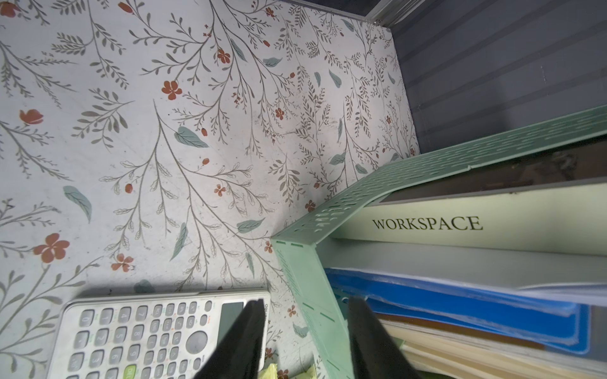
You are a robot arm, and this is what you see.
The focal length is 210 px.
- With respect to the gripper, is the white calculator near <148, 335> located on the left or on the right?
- left
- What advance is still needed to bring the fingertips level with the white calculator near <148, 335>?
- 1.8 in
